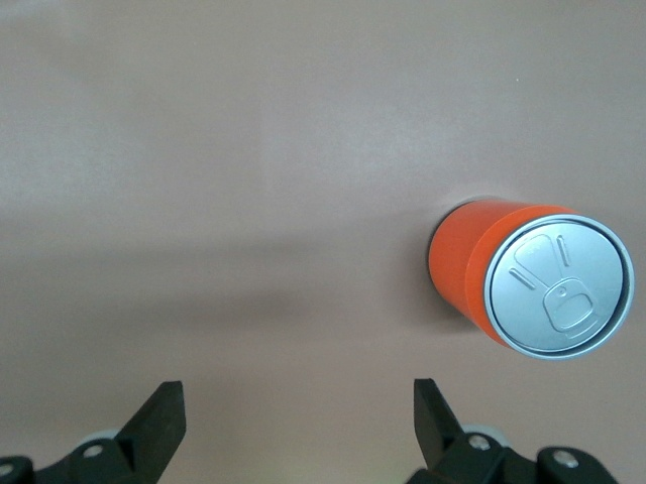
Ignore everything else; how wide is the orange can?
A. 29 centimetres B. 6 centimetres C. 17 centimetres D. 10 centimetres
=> C.
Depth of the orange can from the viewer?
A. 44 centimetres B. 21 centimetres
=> A.
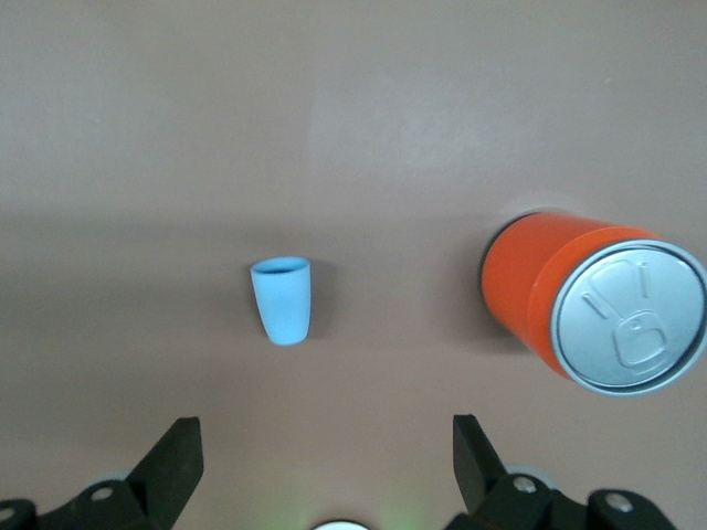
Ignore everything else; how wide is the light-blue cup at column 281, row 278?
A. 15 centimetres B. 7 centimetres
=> B.
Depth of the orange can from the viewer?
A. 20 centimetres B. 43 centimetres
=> B.
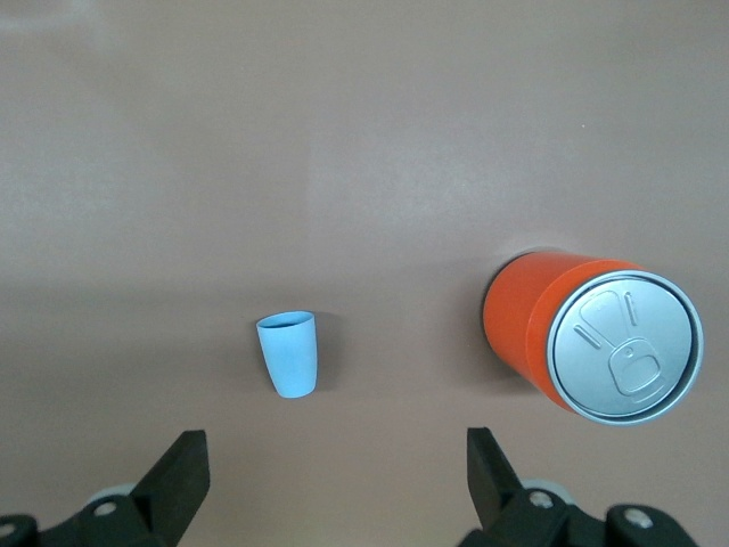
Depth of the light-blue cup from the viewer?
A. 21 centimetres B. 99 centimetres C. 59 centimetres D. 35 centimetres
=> C.
